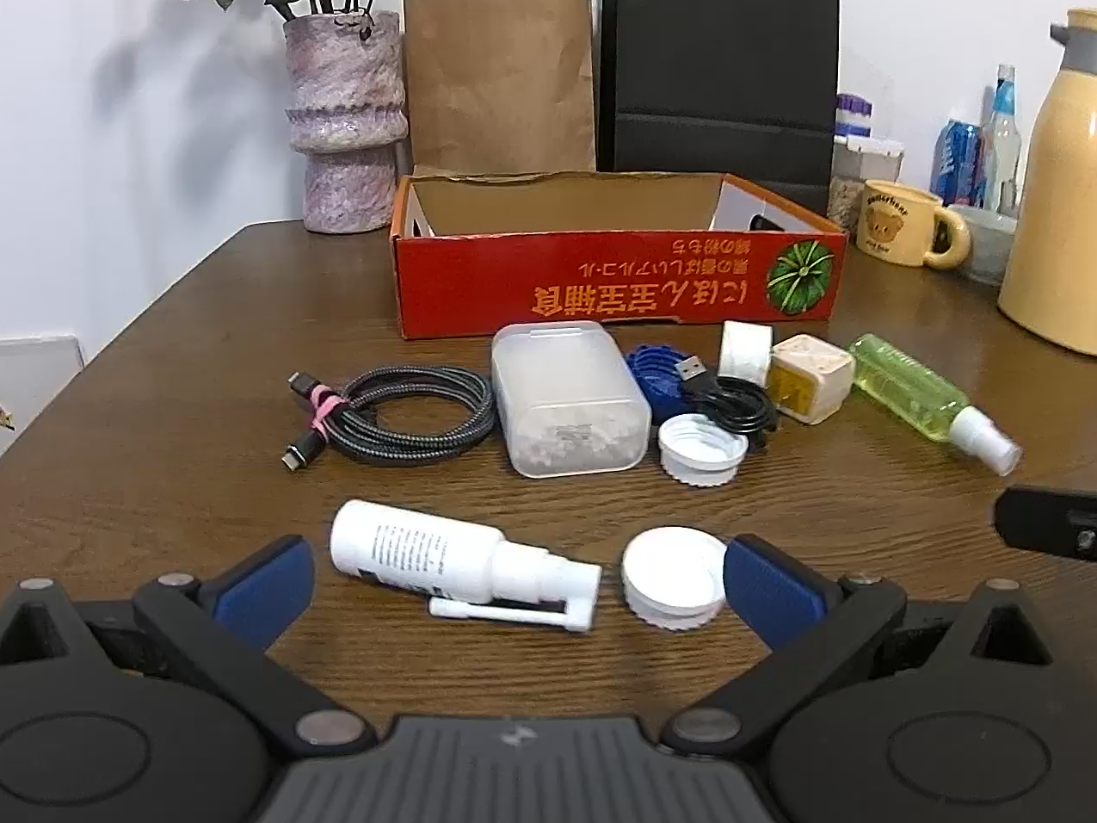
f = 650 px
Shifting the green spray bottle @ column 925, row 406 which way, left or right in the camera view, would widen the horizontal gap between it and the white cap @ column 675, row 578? Right.
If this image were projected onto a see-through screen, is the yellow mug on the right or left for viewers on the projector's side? Right.
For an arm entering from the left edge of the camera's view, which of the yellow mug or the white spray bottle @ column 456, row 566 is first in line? The white spray bottle.
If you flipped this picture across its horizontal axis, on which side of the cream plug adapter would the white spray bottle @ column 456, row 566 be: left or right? Left.
